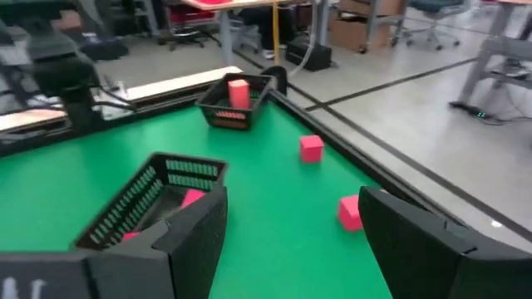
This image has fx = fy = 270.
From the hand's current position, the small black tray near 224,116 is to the left.
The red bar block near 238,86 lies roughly 43.0 centimeters from the fingertips.
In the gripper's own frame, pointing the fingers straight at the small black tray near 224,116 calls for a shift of 8.8 centimeters to the left and 5.7 centimeters down.
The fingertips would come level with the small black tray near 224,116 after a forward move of 37.9 centimeters.
